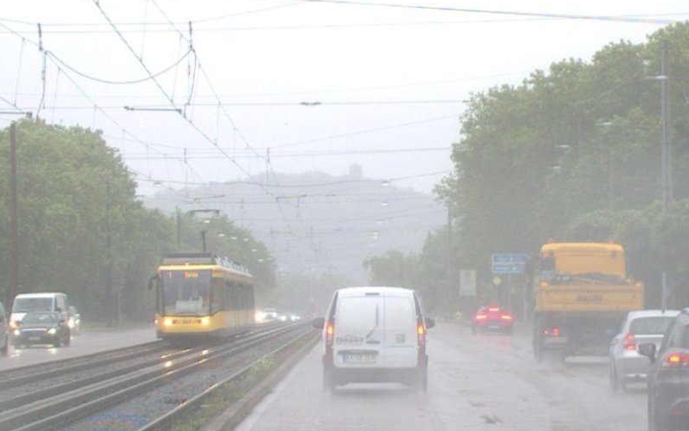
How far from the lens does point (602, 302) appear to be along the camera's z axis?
70.1m

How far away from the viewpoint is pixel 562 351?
232ft

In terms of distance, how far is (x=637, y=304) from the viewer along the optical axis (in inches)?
2760

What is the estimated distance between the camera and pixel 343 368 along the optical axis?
47.9 meters

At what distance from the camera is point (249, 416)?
45786 millimetres

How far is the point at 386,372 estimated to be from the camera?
47807 mm

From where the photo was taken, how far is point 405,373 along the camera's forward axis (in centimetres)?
4789

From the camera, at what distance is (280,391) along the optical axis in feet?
176
